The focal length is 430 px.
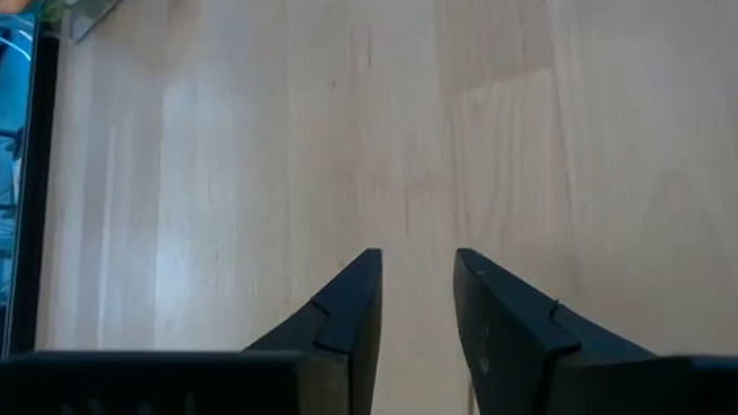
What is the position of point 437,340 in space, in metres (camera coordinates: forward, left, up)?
(0.168, -0.027, -0.053)

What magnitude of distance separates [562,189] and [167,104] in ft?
0.95

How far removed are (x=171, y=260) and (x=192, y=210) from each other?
40 mm

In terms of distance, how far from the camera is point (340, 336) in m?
0.07

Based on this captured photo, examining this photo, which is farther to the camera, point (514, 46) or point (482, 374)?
point (514, 46)

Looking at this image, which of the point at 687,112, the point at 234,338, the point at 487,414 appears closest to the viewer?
the point at 487,414

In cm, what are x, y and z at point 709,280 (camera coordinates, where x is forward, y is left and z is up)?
(11.9, -9.8, -2.1)

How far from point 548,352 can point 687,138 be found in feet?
0.34

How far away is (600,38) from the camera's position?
0.468 ft

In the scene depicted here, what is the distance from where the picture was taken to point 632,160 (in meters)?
0.13

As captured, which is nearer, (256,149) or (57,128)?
(256,149)

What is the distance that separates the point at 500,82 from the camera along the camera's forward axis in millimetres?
163

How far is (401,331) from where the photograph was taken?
0.18m

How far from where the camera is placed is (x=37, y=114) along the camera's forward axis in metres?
0.47

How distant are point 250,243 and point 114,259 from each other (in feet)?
0.57

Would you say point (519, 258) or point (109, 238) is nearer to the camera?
point (519, 258)

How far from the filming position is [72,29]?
45.6cm

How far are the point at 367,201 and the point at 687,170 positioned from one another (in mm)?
121

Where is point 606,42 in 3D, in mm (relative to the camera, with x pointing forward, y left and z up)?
(142, -81, 56)

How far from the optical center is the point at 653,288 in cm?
12.7

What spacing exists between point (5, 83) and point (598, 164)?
178.07 inches

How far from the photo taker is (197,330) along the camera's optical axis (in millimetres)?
266

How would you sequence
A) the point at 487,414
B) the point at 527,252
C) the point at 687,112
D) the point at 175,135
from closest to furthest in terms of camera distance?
the point at 487,414 < the point at 687,112 < the point at 527,252 < the point at 175,135
